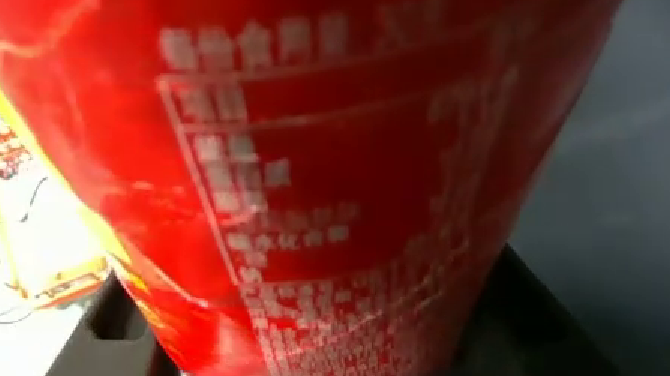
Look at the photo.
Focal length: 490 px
> What's the depth to the surface at (588, 289)?
7.0 in.
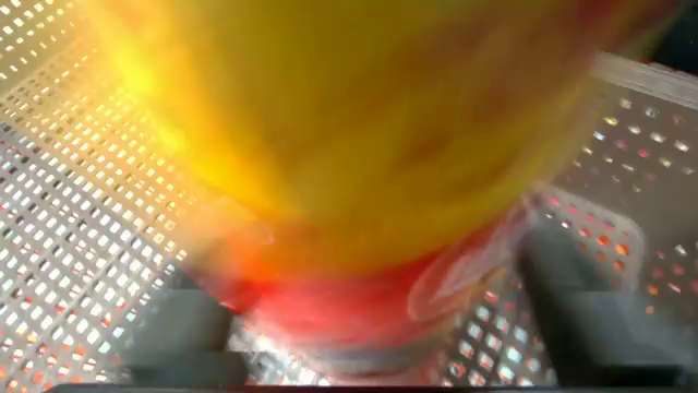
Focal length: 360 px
> What's the depth to the surface at (31, 255)?
9.8 in.
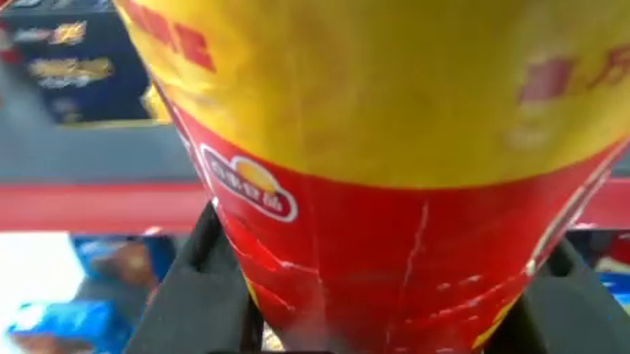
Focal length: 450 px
> What's the depth to the surface at (19, 330)?
23.2 in.
